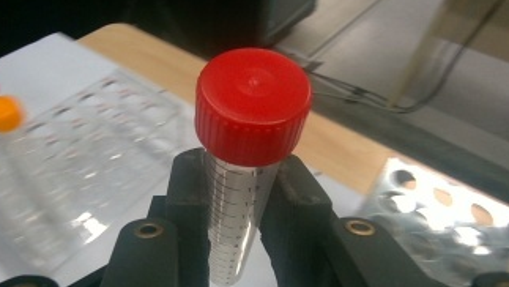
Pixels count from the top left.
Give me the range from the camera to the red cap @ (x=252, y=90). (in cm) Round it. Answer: 6
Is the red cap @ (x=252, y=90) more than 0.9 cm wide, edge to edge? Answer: Yep.
